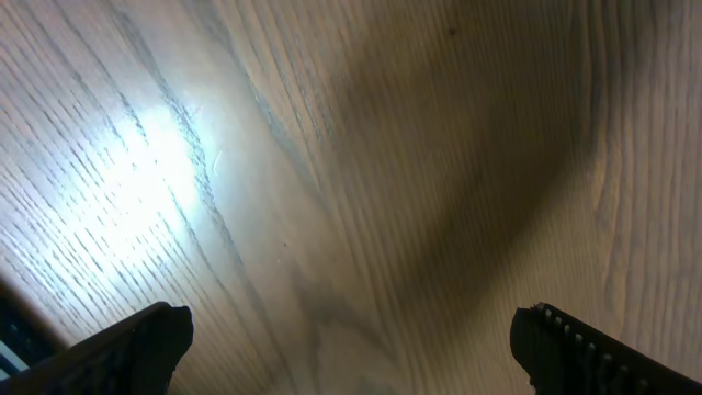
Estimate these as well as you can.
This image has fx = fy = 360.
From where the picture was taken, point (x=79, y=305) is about 23.2 centimeters away.
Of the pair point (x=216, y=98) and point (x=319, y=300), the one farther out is point (x=319, y=300).
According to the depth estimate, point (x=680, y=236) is 28.5 centimeters from the camera.
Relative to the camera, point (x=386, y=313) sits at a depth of 26.9 centimeters.
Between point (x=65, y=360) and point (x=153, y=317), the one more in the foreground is point (x=65, y=360).
